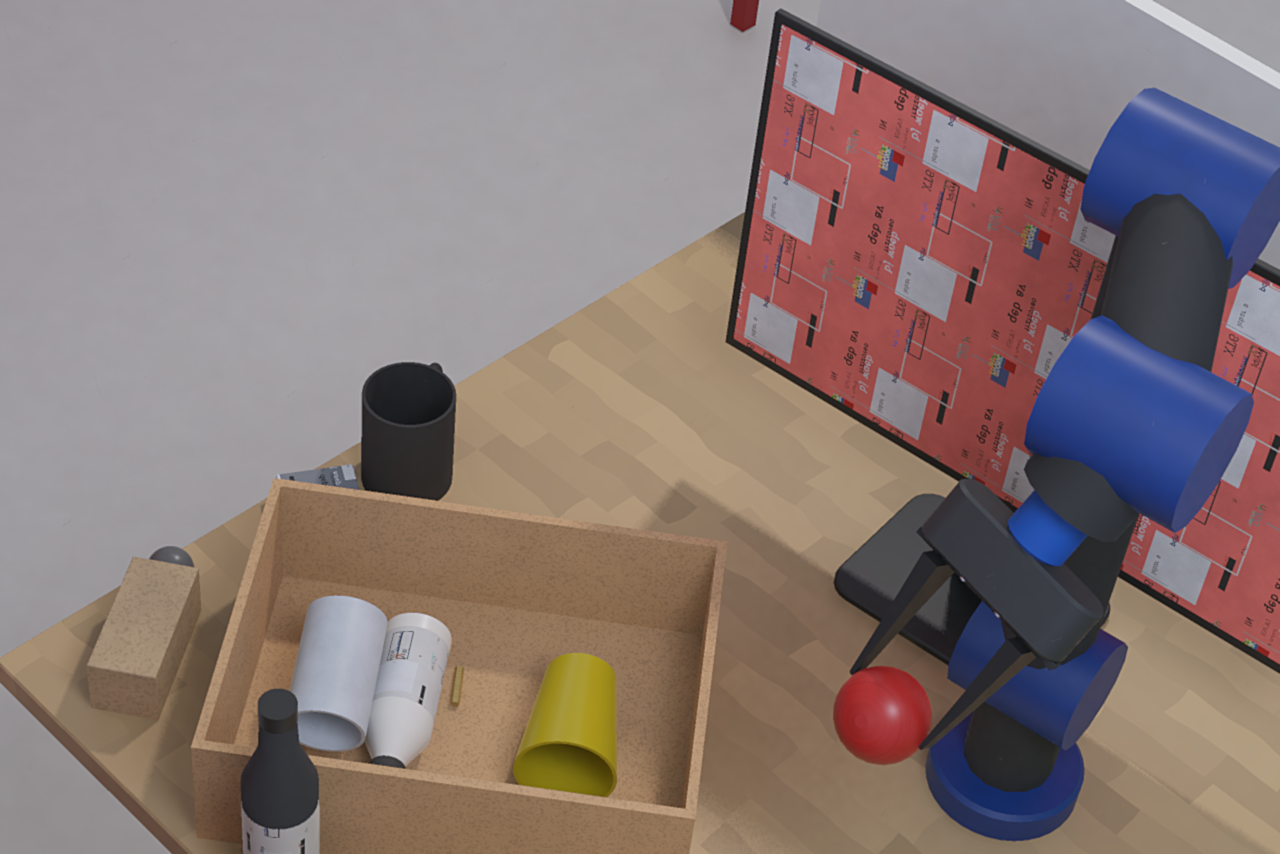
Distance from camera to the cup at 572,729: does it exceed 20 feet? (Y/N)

N

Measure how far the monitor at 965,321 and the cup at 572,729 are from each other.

1.6 feet

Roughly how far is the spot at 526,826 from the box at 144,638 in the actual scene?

1.3 feet

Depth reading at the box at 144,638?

6.9 feet

